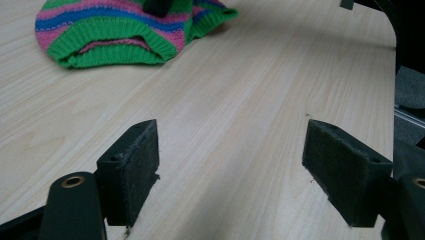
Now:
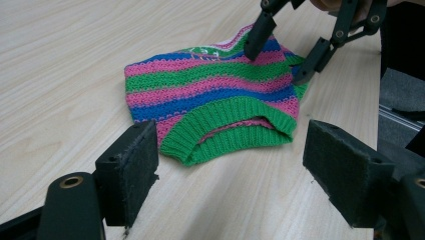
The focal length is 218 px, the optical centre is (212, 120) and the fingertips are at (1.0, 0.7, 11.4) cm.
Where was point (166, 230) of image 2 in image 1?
[175, 230]
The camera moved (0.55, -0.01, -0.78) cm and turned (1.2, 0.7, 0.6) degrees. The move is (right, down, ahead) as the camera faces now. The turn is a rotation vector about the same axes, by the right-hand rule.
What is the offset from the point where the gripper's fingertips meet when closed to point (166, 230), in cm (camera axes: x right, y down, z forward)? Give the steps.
Same point in image 1: (175, 230)
Lens distortion: small
Without the rotation = (175, 230) rotated by (-1.2, -0.7, -0.6) degrees = (173, 236)
Disparity in x = 173 - 166 = 7 px, too small to triangulate
Estimated depth ~ 14.1 cm
Right of the camera = (x - centre x) * depth / focal length = (166 - 212) * 14.1 / 218 = -3.0 cm
Down from the camera = (y - centre y) * depth / focal length = (230 - 120) * 14.1 / 218 = 7.1 cm
From the fingertips = (right, down, depth) - fingertips = (-3.0, 7.1, 14.1) - (1.0, 0.7, 11.4) = (-4.0, 6.4, 2.7) cm
Between the fingers? no
